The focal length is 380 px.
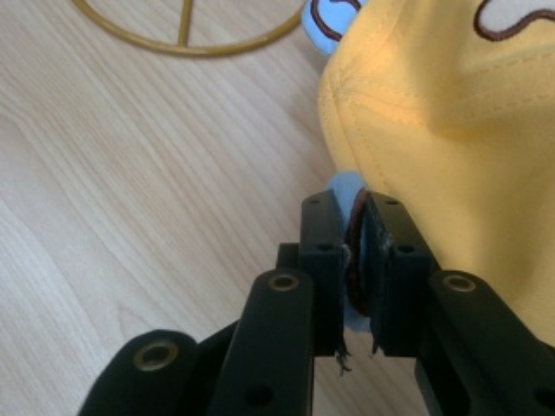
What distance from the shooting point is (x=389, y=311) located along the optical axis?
7.7cm

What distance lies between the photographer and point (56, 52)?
21.0cm

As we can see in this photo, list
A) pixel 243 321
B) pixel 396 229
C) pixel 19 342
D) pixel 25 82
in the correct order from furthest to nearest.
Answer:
pixel 25 82 → pixel 19 342 → pixel 396 229 → pixel 243 321

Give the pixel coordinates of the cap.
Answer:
[536,156]

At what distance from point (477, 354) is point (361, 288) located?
4.2 cm

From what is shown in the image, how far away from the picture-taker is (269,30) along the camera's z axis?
0.226 metres

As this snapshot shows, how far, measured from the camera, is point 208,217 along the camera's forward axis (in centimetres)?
18.8

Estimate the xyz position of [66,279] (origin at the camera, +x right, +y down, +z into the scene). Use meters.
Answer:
(-0.093, 0.032, 0.175)

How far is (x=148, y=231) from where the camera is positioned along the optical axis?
0.605 ft

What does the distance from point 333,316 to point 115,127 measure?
165 millimetres

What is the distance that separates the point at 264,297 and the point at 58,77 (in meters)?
0.196

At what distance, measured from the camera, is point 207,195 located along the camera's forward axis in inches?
7.56

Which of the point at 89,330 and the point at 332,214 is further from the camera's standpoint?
the point at 89,330

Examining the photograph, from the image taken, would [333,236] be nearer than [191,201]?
Yes

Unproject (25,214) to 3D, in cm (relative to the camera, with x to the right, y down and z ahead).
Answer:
(-11.5, 0.3, 18.3)

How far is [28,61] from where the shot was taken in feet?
0.680

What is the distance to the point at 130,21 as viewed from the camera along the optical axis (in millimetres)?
220

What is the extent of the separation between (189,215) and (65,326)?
70mm
